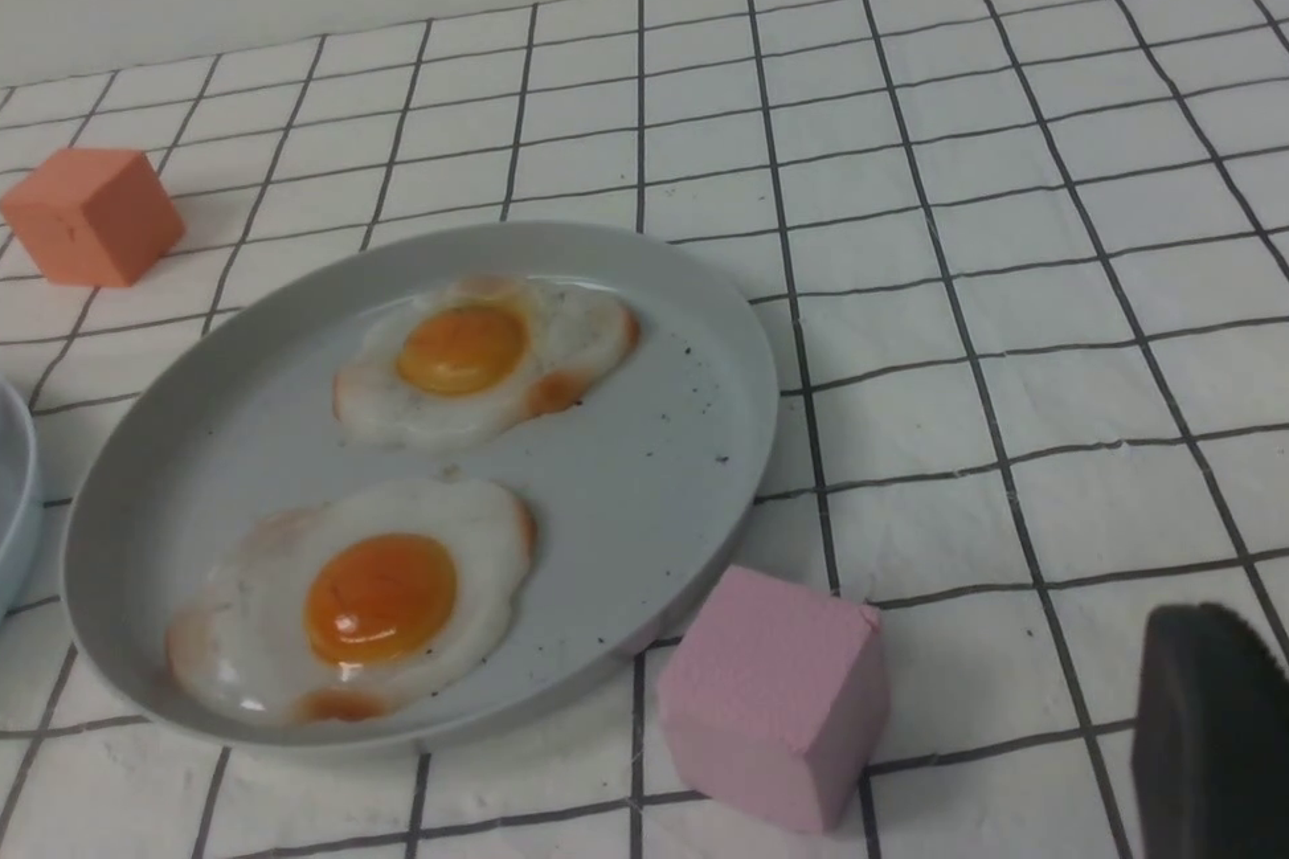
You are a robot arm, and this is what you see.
the pink cube observed depth - 0.228 m
the pink cube width (real) - 0.048 m
